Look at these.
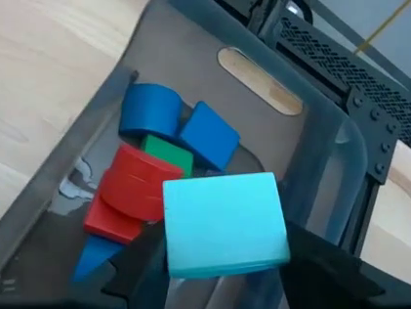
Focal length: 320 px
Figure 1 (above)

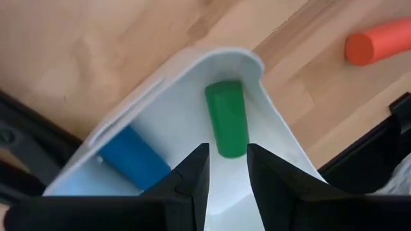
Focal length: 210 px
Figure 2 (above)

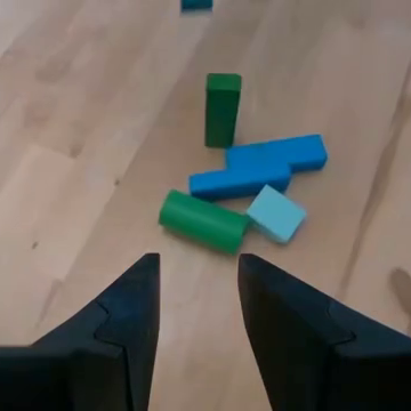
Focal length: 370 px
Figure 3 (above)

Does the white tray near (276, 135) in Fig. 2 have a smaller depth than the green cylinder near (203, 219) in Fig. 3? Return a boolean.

true

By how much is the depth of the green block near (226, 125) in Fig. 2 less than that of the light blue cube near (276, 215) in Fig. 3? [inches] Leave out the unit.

4.0

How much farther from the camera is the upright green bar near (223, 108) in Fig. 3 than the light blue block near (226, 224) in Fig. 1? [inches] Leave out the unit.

6.9

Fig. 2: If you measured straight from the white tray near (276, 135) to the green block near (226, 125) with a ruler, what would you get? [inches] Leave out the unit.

3.2

